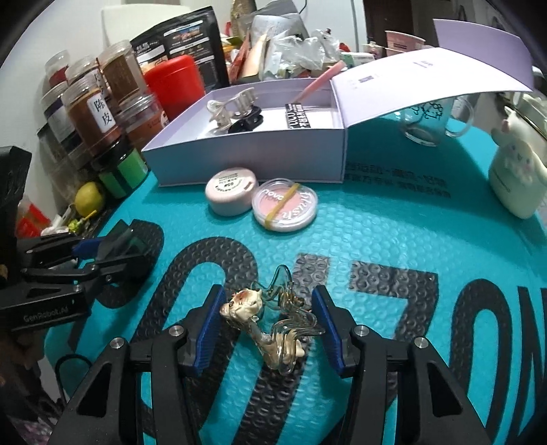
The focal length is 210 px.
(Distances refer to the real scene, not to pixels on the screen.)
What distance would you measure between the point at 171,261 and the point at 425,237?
0.705 ft

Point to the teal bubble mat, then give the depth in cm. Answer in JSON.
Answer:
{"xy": [392, 225], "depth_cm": 15.0}

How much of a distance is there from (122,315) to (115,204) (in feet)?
0.627

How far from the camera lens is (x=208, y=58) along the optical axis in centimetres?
31.6

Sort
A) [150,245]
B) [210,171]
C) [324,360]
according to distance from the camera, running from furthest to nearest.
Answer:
[210,171], [150,245], [324,360]

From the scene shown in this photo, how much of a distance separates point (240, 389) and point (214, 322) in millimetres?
50

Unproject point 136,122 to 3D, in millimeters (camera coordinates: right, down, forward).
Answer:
(-196, -165, 235)

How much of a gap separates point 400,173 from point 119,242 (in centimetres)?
27.2

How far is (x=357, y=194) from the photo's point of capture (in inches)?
7.00

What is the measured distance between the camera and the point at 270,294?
108 millimetres

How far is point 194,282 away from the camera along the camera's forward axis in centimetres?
15.1

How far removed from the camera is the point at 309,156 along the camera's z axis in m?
0.174

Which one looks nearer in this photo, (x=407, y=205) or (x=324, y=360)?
(x=324, y=360)

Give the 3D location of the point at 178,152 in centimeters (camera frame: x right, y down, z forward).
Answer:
(-9.6, -8.5, 19.5)

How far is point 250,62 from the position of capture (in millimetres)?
341

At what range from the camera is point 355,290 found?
0.415 feet

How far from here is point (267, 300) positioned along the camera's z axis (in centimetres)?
10.9

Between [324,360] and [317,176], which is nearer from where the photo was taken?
[324,360]
